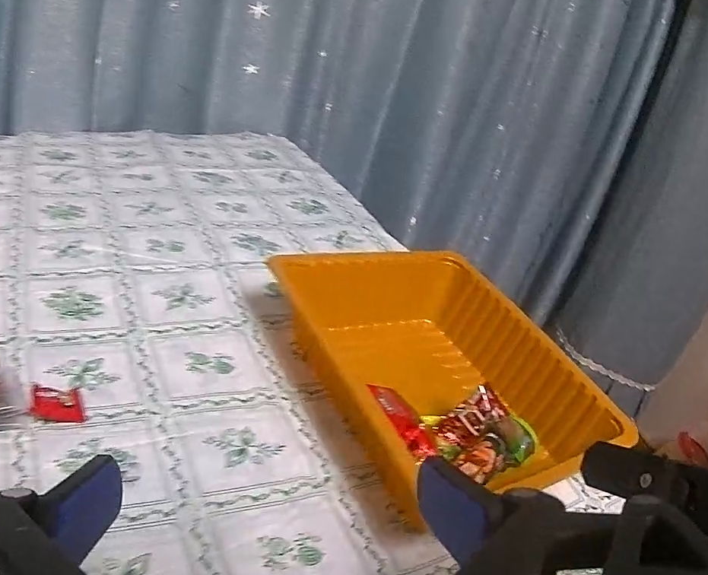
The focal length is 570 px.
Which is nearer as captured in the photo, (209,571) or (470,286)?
(209,571)

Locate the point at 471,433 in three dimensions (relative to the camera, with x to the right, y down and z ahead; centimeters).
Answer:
(9.0, 10.7, 41.2)

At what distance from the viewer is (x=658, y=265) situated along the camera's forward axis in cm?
122.7

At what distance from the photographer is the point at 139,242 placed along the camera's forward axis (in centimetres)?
54.8

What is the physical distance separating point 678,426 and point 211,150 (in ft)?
5.095

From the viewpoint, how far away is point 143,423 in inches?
14.31

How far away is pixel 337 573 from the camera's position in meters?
0.308

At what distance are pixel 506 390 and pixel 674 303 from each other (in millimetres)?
1016

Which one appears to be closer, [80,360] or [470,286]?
[80,360]

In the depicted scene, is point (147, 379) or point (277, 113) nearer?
point (147, 379)

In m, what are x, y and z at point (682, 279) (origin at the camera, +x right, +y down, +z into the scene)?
(0.808, -0.032, 1.229)

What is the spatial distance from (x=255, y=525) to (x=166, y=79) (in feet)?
2.529

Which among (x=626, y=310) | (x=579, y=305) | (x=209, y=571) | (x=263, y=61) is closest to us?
(x=209, y=571)

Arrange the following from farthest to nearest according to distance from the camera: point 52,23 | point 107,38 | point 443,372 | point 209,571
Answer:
1. point 107,38
2. point 52,23
3. point 443,372
4. point 209,571

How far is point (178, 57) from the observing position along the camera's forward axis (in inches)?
33.53

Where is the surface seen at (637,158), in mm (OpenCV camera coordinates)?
(700, -319, 1249)

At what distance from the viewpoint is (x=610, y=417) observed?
41.3cm

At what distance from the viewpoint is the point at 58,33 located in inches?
26.95

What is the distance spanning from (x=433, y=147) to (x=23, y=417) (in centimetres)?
93.1

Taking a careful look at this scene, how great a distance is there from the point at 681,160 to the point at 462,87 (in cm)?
54.2

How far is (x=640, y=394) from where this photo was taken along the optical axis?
141.2 centimetres

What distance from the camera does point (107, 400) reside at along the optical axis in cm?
37.0

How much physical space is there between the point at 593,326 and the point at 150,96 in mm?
1136
